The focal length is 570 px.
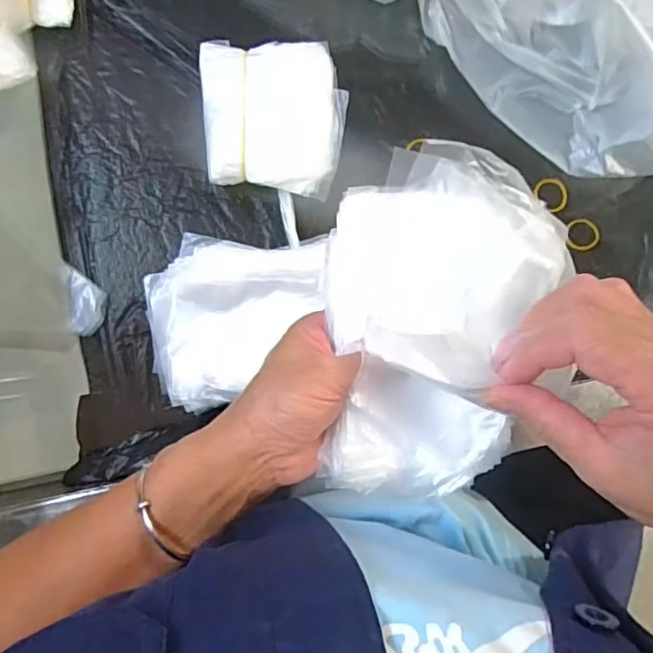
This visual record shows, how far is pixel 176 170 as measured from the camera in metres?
0.42

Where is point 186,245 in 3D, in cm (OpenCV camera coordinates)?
(-10.1, -5.8, 40.8)

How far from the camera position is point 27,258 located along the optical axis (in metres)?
0.41

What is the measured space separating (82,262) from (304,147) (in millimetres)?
178

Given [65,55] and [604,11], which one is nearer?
[604,11]

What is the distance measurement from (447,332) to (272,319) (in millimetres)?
140

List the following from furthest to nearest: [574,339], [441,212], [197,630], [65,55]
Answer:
1. [65,55]
2. [441,212]
3. [574,339]
4. [197,630]

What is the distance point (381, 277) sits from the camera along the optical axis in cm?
28.7

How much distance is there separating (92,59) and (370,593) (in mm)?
401

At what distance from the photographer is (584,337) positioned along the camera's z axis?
21.5cm

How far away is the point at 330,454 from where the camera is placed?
304 mm

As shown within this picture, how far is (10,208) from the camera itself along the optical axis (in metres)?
0.40

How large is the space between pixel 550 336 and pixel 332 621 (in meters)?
0.14

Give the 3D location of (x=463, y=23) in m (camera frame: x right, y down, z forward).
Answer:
(0.103, -0.228, 0.427)

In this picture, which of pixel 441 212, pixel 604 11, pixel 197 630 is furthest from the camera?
pixel 604 11

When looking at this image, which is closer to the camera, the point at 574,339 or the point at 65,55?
the point at 574,339

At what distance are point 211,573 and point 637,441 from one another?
0.17 m

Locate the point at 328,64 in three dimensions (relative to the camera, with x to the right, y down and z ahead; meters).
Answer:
(0.002, -0.185, 0.400)

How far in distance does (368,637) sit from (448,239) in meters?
0.18

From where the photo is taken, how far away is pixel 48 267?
407mm

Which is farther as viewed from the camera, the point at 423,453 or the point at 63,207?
the point at 63,207

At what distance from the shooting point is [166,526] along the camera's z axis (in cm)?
28.0

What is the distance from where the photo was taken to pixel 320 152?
404mm
